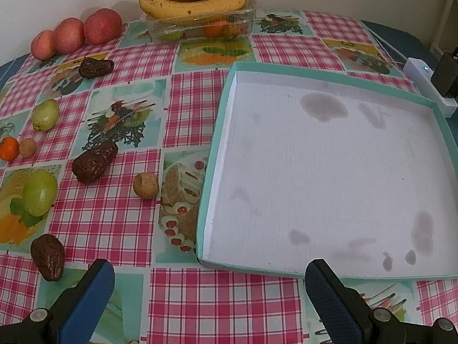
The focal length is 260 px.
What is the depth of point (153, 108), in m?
0.302
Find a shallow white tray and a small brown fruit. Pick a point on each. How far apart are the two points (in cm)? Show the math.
Shallow white tray: pixel (209, 172), depth ≈ 21.2 cm
Small brown fruit: pixel (146, 185), depth ≈ 22.5 cm
Gap in the image plane ≈ 5.8 cm
Depth gap = 22.5 − 21.2 = 1.3 cm
Straight-line distance = √(gap in the image plane² + depth gap²) = √(5.8² + 1.3²) = 5.9 cm
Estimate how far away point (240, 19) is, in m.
0.321
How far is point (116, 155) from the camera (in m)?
0.271
